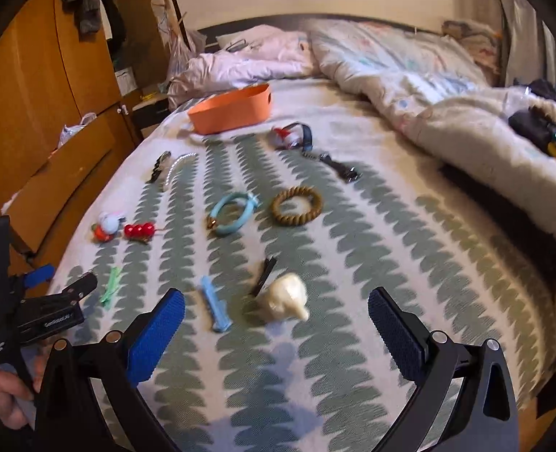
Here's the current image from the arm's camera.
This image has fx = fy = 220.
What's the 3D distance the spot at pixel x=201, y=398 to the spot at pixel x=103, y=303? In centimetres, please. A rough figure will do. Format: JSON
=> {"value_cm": 17}
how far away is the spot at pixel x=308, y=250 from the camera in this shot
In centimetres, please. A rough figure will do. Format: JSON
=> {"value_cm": 21}
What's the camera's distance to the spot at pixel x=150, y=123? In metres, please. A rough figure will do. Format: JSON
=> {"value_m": 1.35}
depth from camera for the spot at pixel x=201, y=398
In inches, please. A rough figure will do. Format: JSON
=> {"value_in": 5}
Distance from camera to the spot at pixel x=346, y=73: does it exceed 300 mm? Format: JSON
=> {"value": true}
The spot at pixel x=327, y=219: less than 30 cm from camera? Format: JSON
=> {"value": true}
